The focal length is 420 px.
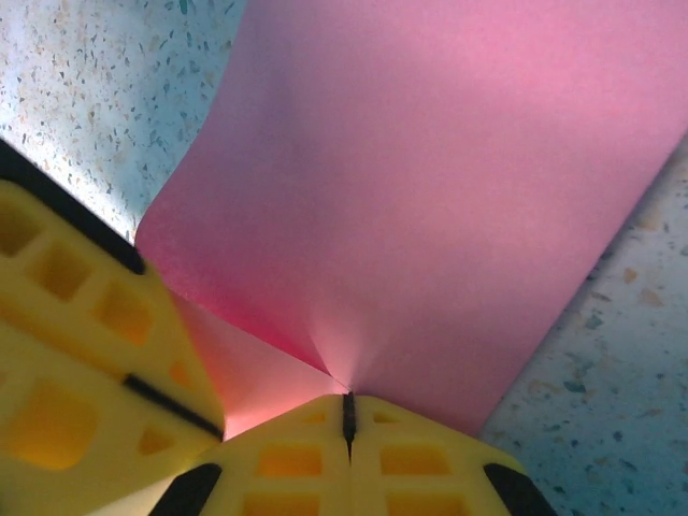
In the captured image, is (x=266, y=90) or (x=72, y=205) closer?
(x=72, y=205)

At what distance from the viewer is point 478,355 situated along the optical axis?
0.263ft

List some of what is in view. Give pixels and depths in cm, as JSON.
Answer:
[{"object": "paper", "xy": [430, 194], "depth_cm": 8.2}]

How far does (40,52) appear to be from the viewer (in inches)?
5.92

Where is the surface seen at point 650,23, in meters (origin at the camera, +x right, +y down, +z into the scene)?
(0.046, -0.036, 0.063)

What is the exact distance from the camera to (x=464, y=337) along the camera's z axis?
0.081 meters

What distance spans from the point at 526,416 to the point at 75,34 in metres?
0.172

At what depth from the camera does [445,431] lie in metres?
0.073

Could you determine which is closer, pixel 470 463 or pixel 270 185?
pixel 470 463

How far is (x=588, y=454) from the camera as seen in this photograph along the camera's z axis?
0.235ft

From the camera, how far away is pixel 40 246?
2.62 inches

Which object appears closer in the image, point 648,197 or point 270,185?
point 648,197

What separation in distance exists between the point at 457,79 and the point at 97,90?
0.118 meters

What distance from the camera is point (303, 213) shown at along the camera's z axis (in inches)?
3.84

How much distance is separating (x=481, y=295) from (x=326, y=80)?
0.056 metres

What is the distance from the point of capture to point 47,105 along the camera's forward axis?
15.1 cm

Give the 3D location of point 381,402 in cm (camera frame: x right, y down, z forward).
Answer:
(0.7, 2.8, 8.5)

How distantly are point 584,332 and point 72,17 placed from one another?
0.175 meters
